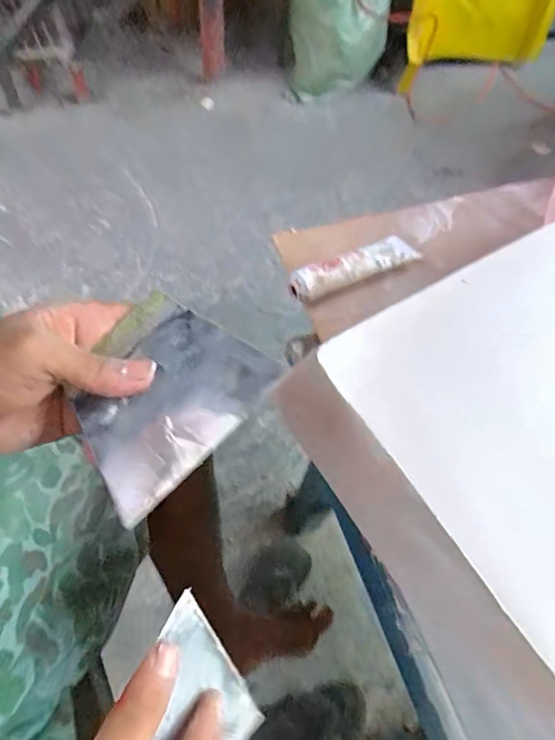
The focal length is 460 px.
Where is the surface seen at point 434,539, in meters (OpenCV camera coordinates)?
(0.095, 0.102, 0.279)

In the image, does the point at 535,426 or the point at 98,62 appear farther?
the point at 98,62

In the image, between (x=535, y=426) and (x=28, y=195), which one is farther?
(x=28, y=195)

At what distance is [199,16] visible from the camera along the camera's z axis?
1.924 metres

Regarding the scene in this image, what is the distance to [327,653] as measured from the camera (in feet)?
3.249

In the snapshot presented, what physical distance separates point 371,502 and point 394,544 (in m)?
0.036

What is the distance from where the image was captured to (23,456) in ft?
1.228

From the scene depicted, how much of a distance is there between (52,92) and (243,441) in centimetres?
166.2

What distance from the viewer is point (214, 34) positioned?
188.5 cm

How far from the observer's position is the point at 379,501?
0.331 meters

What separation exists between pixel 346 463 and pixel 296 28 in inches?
77.91

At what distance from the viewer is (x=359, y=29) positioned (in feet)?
6.333

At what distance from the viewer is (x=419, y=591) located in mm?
339

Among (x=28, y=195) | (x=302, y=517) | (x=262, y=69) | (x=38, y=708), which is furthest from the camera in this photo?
(x=262, y=69)

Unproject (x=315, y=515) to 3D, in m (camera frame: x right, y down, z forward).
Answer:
(0.089, 0.346, 1.099)

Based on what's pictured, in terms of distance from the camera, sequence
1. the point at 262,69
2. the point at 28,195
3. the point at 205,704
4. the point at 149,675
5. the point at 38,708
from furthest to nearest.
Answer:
the point at 262,69 → the point at 28,195 → the point at 38,708 → the point at 205,704 → the point at 149,675

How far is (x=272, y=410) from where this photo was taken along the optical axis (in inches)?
47.62

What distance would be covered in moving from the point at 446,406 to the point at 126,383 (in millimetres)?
255

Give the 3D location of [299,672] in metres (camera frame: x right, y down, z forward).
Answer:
(0.046, 0.637, 0.978)

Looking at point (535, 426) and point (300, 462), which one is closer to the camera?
point (535, 426)

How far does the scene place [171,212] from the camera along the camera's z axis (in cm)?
168.4

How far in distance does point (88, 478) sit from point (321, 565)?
31.20 inches

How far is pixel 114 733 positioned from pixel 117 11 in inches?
104.04
